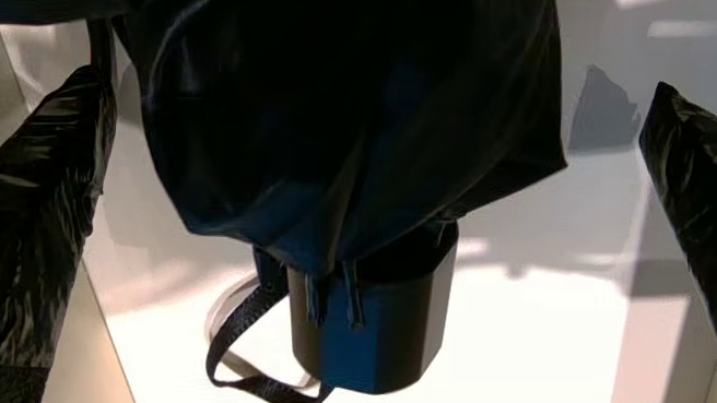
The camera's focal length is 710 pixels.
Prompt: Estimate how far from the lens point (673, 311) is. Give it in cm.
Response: 20.1 centimetres

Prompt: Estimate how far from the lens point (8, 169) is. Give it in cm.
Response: 9.8 centimetres

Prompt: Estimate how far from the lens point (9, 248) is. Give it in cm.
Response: 8.4 centimetres

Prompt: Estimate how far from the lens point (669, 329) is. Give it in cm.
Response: 20.5 centimetres

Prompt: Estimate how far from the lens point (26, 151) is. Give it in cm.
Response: 10.2 centimetres

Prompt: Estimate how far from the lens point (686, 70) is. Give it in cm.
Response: 15.6 centimetres

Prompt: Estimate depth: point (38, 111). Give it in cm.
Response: 11.2 centimetres

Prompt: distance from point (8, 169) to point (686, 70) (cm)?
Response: 13.7 centimetres

